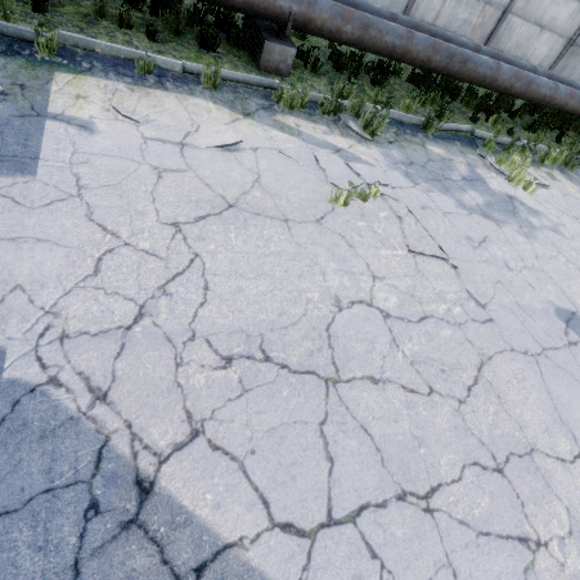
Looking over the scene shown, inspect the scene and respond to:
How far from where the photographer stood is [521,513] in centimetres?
314

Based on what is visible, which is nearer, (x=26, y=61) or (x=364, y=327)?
(x=364, y=327)

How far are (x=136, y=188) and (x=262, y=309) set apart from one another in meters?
1.79

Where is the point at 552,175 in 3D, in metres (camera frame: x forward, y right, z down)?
(8.39, 5.80, -2.53)

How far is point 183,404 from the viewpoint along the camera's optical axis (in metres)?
2.95

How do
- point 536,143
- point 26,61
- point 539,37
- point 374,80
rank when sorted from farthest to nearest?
point 539,37, point 536,143, point 374,80, point 26,61

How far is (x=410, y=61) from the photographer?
24.3 ft

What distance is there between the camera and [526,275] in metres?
5.38

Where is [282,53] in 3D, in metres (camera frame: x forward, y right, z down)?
(6.77, -0.11, -4.02)

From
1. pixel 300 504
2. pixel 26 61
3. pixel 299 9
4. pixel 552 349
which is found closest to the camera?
pixel 300 504

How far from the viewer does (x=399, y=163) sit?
250 inches

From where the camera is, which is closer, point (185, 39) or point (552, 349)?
point (552, 349)

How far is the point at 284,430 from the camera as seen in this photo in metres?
3.04

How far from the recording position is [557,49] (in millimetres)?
11292

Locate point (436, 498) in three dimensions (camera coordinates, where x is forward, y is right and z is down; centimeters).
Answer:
(303, 109, 152)

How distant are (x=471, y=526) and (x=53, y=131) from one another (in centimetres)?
513

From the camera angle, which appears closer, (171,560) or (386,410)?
(171,560)

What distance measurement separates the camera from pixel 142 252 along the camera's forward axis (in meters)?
3.68

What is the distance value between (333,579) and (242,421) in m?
1.09

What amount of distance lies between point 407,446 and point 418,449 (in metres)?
0.10

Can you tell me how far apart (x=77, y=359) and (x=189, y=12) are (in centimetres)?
659

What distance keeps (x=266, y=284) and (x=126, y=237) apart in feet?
4.21

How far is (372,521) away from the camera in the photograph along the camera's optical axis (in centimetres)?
281
